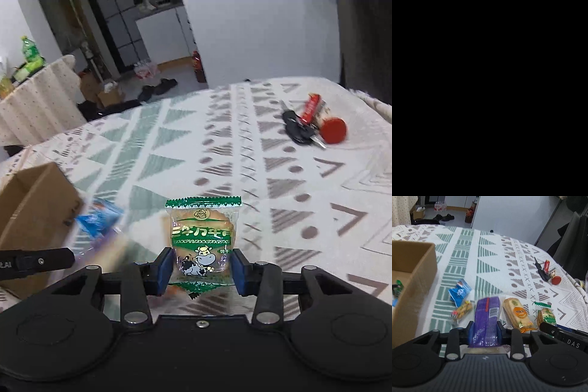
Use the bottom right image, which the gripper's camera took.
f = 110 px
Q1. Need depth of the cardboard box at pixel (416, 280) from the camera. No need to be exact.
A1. 0.14 m

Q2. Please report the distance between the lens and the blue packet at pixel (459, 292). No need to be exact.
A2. 0.23 m

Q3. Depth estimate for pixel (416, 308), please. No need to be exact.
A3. 0.16 m

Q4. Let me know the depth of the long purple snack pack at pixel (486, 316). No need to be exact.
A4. 0.14 m

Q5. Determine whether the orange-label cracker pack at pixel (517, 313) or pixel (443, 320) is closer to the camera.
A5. pixel (443, 320)

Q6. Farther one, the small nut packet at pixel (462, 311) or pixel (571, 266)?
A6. pixel (571, 266)

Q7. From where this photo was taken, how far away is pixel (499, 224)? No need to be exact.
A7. 1.28 m

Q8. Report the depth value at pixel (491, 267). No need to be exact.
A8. 0.34 m

